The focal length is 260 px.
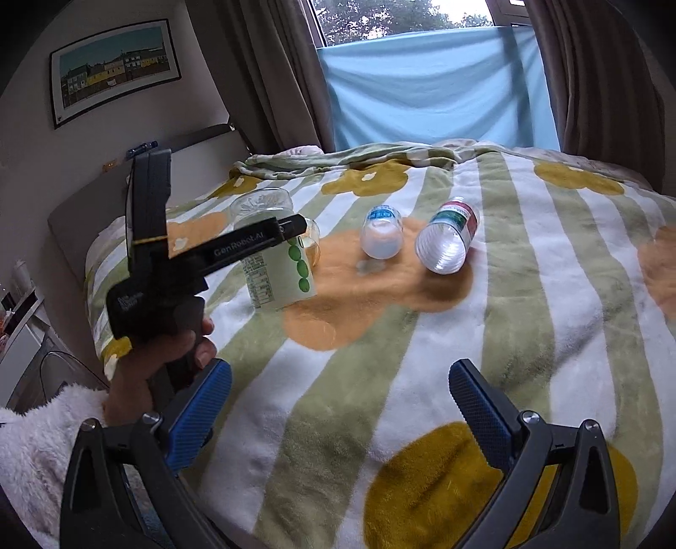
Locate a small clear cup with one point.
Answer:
(381, 237)

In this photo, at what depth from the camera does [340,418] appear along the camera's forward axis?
0.599 feet

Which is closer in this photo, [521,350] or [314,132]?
[521,350]

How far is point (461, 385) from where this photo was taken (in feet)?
0.34

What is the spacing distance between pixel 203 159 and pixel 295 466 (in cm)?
126.0

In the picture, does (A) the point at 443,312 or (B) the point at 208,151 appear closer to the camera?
(A) the point at 443,312

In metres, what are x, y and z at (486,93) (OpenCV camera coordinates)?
(0.633, -0.832, 0.734)

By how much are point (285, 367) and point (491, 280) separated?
0.804 feet

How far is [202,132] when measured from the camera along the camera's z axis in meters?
1.01

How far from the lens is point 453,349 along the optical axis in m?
0.20

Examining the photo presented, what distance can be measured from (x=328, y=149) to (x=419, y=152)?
2.199 ft

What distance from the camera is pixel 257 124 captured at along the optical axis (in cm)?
109.7

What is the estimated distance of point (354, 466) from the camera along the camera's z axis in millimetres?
155

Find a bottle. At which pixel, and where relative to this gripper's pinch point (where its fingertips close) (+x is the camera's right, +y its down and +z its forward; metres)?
[449,241], offset (0.119, -0.087, 0.131)

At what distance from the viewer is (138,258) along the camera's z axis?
0.382ft

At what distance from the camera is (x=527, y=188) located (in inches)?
14.73

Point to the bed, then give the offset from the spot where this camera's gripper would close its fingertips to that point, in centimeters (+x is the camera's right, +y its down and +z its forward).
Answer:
[528,296], offset (20.3, -2.8, 9.4)

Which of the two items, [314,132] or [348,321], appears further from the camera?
[314,132]

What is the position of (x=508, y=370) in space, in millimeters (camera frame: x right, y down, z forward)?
(138, 67, 169)

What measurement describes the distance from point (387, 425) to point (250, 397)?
5.16 inches
